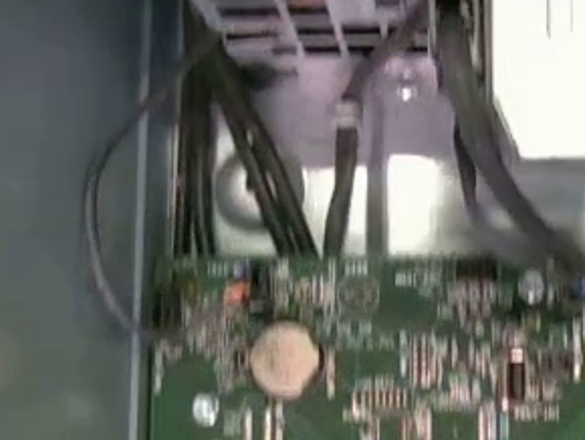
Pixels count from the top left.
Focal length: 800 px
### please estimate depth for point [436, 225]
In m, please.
0.246 meters

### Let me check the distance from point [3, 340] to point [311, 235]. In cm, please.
10.9 centimeters

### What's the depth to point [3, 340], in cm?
16.5 centimeters

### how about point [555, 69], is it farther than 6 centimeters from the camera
yes

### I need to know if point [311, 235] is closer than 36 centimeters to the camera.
yes

